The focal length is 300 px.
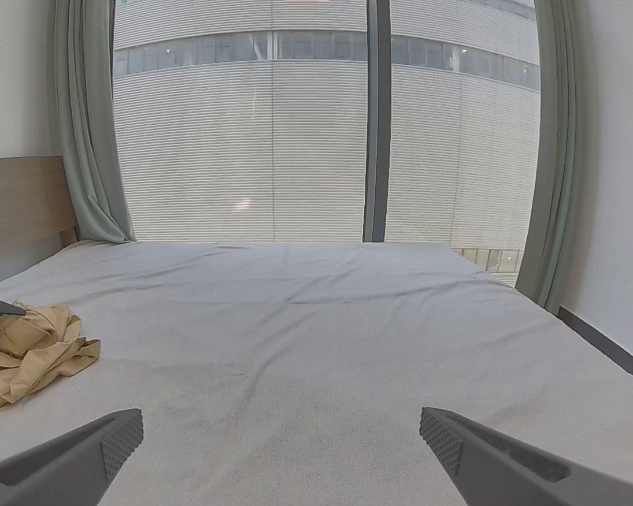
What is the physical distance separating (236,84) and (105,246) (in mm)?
1043

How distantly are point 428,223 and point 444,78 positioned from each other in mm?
737

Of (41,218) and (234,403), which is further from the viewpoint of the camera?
(41,218)

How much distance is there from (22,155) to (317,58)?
59.89 inches

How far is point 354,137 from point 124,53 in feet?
4.29

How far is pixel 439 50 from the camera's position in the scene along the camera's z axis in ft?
4.25

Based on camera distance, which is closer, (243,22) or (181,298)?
(181,298)

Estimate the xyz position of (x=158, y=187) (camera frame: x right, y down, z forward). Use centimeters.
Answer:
(-83.3, -35.6, 143.3)

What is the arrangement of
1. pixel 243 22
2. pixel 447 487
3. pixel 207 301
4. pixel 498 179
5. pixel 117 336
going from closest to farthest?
pixel 447 487 < pixel 117 336 < pixel 207 301 < pixel 243 22 < pixel 498 179

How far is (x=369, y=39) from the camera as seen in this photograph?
1332 millimetres

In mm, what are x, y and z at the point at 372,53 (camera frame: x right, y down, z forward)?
(297, -981, 1324)

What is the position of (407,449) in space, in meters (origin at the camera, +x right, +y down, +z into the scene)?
(0.132, 0.267, 0.360)

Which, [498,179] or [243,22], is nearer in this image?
[243,22]

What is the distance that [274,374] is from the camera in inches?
20.15

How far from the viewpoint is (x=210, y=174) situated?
1460 millimetres

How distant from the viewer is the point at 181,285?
0.88m

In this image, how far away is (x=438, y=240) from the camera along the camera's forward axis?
1560 mm

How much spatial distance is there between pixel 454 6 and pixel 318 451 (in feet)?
6.30

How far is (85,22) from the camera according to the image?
3.216 ft

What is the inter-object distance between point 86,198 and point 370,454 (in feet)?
5.18

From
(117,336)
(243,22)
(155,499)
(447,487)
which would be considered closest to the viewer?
(155,499)

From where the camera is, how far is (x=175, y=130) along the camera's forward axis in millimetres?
1375

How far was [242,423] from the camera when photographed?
1.299 feet
